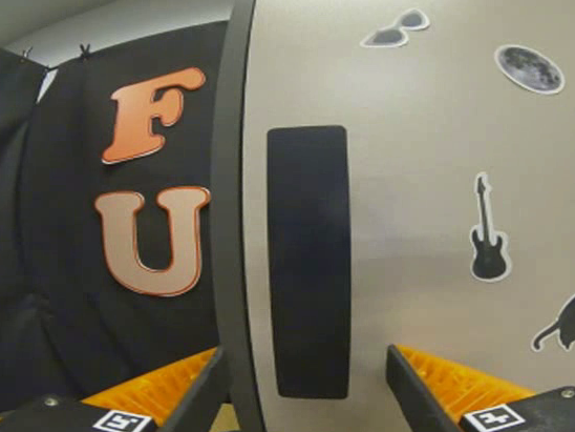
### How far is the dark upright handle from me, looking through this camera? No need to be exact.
137 mm

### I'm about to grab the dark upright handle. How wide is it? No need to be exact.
34 mm

